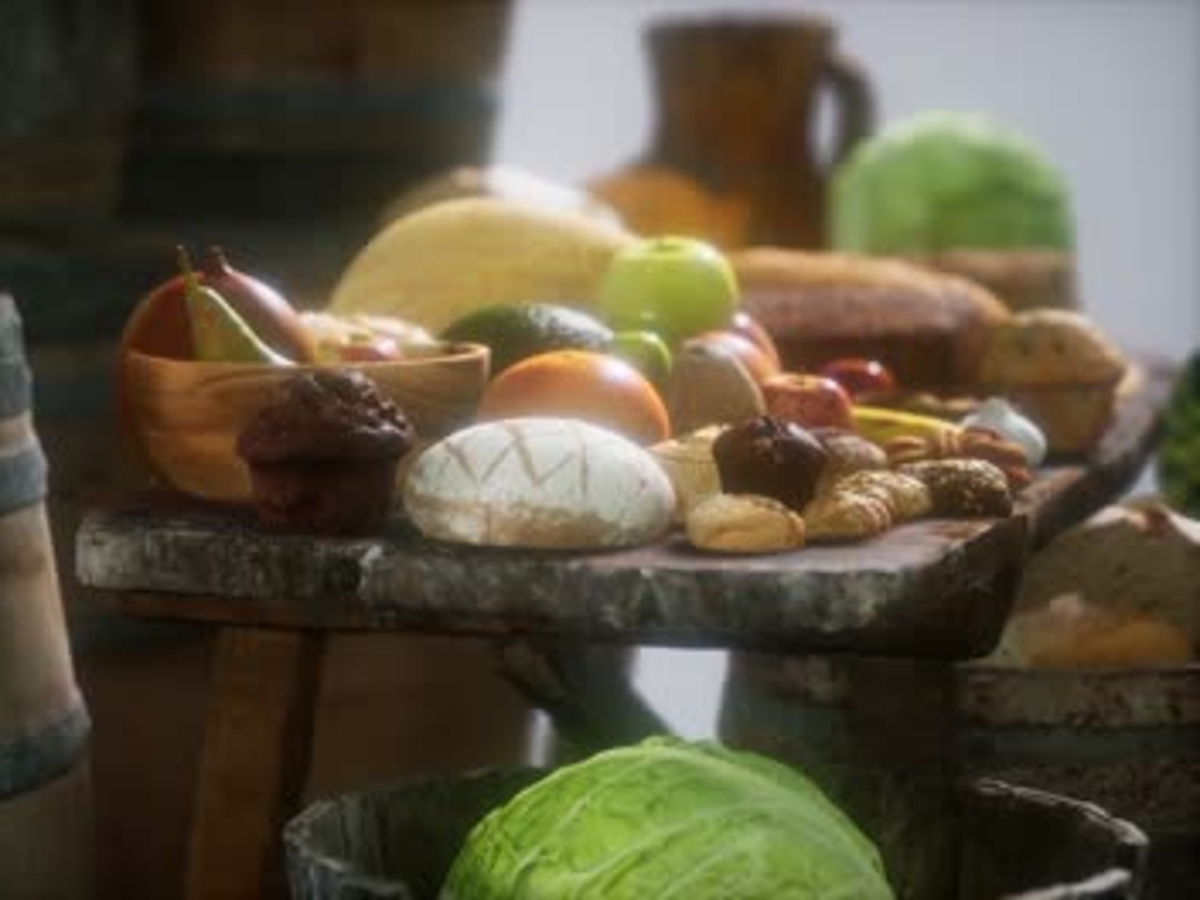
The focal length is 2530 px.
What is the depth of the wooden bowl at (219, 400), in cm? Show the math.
Opposite edges: (125, 412), (478, 405)
True span ≈ 31.9 cm
Span in the image = √((478 − 125)² + (412 − 405)²) = 353 px
Depth = focal length × true span / span in the image = 2530 × 31.9 / 353 = 228.6 cm
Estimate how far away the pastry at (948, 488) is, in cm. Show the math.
Opposite edges: (900, 472), (1004, 472)
True span ≈ 9.1 cm
Span in the image = 1004 − 900 = 104 px
Depth = focal length × true span / span in the image = 2530 × 9.1 / 104 = 221.4 cm
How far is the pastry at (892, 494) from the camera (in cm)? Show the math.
Opposite edges: (847, 474), (927, 514)
True span ≈ 7.6 cm
Span in the image = √((927 − 847)² + (514 − 474)²) = 89 px
Depth = focal length × true span / span in the image = 2530 × 7.6 / 89 = 216.0 cm
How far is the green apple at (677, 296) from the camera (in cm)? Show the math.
Opposite edges: (598, 290), (739, 289)
True span ≈ 15.7 cm
Span in the image = √((739 − 598)² + (290 − 289)²) = 141 px
Depth = focal length × true span / span in the image = 2530 × 15.7 / 141 = 281.7 cm
